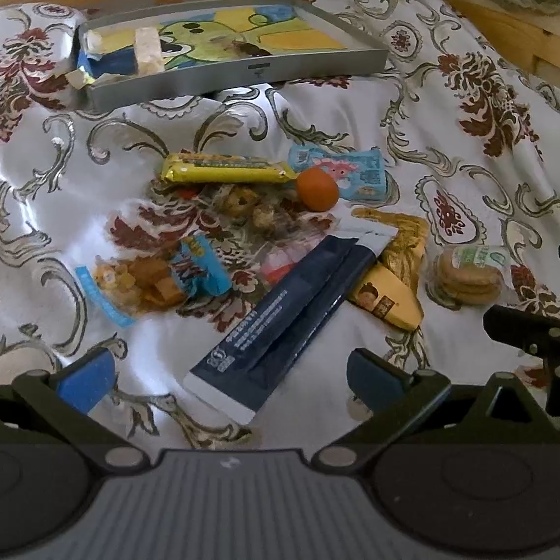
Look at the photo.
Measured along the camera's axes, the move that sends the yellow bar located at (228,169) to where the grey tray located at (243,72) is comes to 14 millimeters right, 115 millimeters up and 51 millimeters forward.
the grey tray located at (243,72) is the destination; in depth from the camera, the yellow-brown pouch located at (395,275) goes farther
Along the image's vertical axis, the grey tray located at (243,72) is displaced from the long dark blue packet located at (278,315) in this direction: up.
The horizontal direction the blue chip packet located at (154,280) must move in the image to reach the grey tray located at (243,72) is right.
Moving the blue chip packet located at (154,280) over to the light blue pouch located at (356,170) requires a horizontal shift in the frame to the right.
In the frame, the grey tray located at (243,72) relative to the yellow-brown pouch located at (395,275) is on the left.
